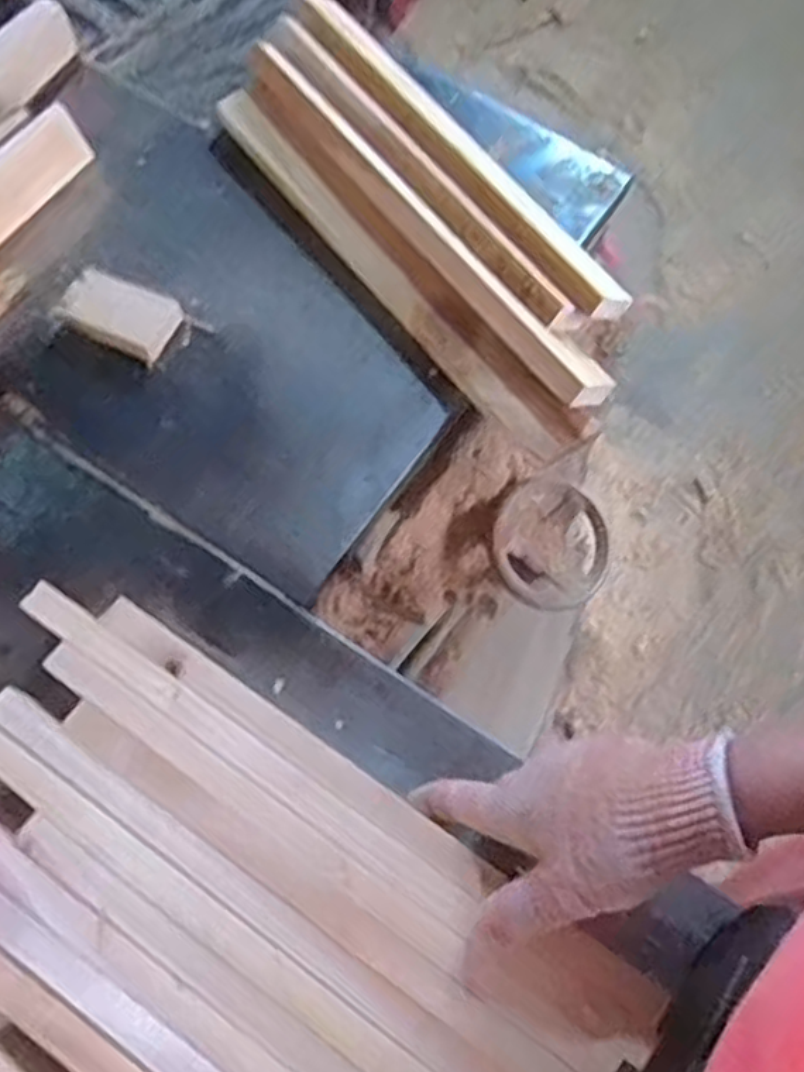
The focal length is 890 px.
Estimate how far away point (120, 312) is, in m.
0.615
